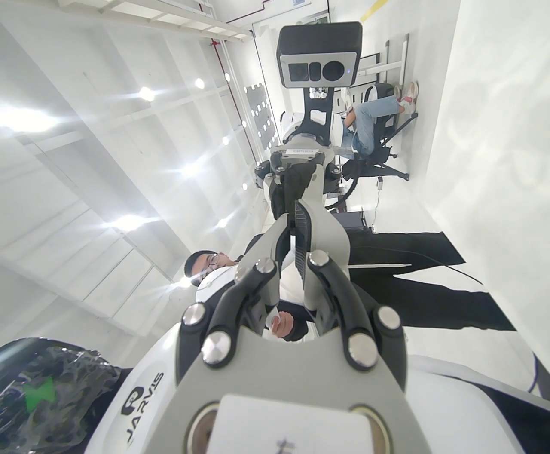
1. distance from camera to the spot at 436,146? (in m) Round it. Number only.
0.4
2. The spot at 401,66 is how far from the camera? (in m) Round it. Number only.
2.2
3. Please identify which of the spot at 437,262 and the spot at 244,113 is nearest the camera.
spot at 437,262
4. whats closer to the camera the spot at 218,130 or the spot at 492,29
spot at 492,29
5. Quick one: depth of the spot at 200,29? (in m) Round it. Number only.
4.7
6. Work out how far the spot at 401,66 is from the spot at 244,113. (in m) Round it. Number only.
4.9
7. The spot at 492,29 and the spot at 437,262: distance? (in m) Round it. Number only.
0.8
